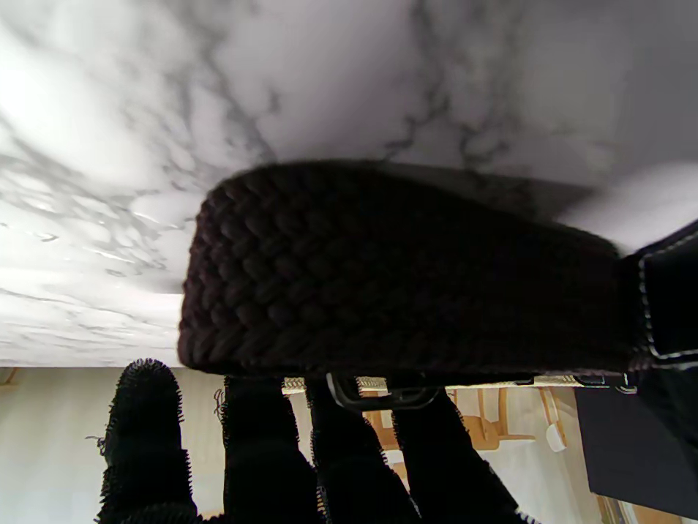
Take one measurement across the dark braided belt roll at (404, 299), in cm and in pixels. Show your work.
Physical size ≈ 3.0 cm
Endpoints: (404, 180), (404, 372)
Size in pixels = 372 - 180 = 192 px
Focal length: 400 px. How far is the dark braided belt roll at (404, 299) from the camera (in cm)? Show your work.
Depth = focal length * physical size / size in pixels = 400 * 3.0 / 192 = 6.2 cm
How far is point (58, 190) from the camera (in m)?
0.074
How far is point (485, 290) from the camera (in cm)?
6.9
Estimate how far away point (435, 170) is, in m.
0.066
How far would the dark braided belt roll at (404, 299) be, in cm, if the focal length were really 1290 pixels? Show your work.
Depth = focal length * physical size / size in pixels = 1290 * 3.0 / 192 = 20.2 cm
